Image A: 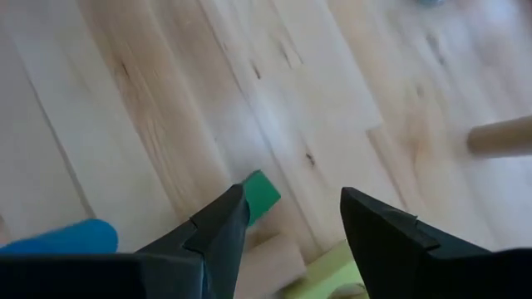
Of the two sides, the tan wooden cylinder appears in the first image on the right.
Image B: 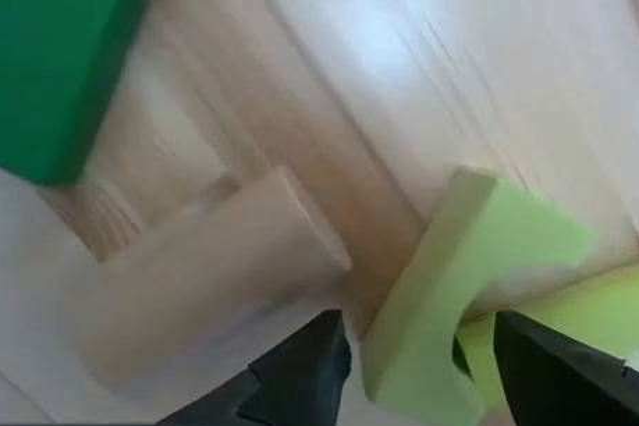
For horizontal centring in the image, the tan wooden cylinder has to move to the right.
